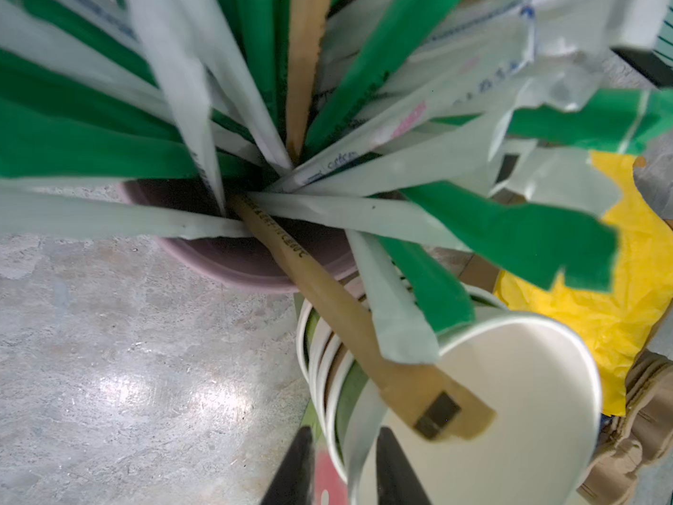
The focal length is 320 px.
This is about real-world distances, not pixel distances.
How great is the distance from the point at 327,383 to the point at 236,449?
0.743 feet

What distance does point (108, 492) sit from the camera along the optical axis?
269 mm

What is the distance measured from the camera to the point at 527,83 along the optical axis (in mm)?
70

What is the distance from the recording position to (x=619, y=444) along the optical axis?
0.33 m

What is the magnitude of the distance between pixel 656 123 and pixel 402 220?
2.37 inches

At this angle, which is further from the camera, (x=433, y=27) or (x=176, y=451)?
(x=176, y=451)

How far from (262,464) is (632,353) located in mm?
408

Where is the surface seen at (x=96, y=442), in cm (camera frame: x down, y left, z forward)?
(14.3, 19.2, 25.9)

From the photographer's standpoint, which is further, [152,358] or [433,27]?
[152,358]

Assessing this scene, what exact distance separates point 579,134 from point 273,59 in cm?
8.3

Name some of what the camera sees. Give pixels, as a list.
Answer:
- top cup (527, 394)

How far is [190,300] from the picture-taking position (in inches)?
10.14

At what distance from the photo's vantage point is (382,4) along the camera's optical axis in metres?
0.09

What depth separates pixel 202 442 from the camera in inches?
11.11

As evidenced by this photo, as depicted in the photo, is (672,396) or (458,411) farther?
(672,396)

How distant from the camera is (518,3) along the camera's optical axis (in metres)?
0.07

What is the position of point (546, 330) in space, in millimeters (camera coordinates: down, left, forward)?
(24, -69, 102)

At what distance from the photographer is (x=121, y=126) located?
0.08m
